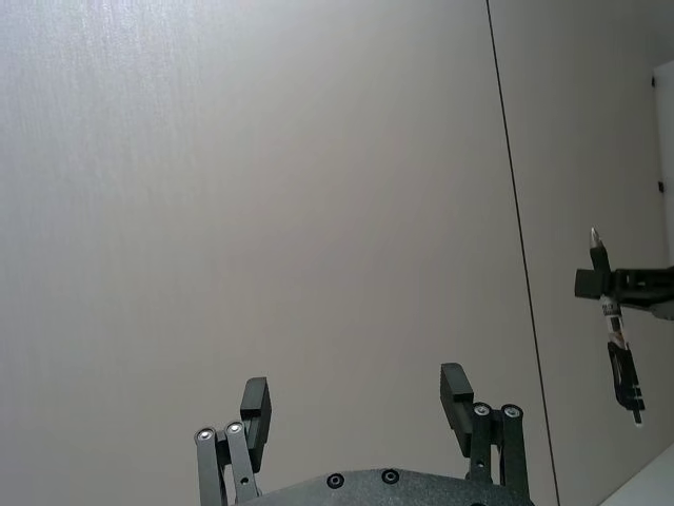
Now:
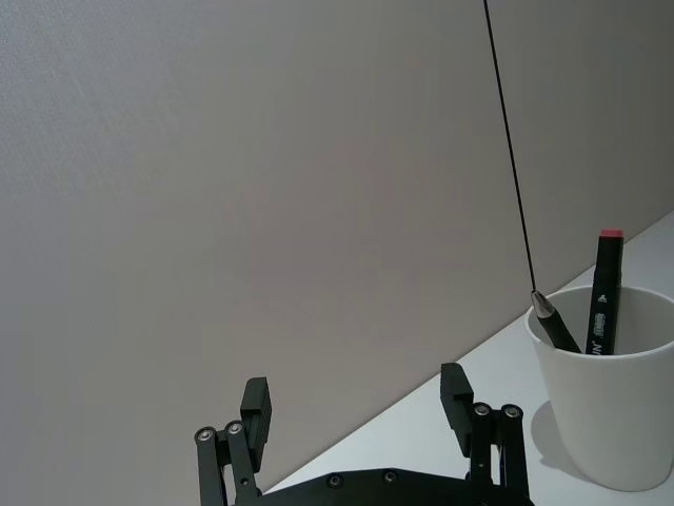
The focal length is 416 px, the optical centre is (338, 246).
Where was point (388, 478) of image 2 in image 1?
on the gripper
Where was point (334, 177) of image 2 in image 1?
[421, 421]
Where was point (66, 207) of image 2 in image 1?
hidden
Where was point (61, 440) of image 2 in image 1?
out of view
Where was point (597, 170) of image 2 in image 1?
[606, 416]
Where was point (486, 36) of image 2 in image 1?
[528, 313]
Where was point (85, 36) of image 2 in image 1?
[289, 316]
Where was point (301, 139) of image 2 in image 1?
[404, 390]
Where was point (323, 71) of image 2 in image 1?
[424, 339]
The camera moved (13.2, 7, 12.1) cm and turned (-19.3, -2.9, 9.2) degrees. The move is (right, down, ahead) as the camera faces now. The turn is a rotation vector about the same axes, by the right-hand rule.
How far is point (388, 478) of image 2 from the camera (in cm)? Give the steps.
Same point in image 1: it moves with the camera, so can't triangulate
Estimated depth ~ 11.8 cm
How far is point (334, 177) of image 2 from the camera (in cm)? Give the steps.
Same point in image 1: (421, 421)
Lens distortion: small
Corrected for the turn = (421, 421) rotated by (19.3, 2.9, -9.2) degrees = (451, 257)
Disparity in x = 451 - 334 = 117 px
Pixels from centre = 451 - 338 = 113 px
Depth = (focal length * move right - pixels from centre * move ahead) / disparity = (416 * 13.2 - 113 * 12.1) / 117 = (5491.2 - 1367.3) / 117 = 4123.9 / 117 = 35.2 cm
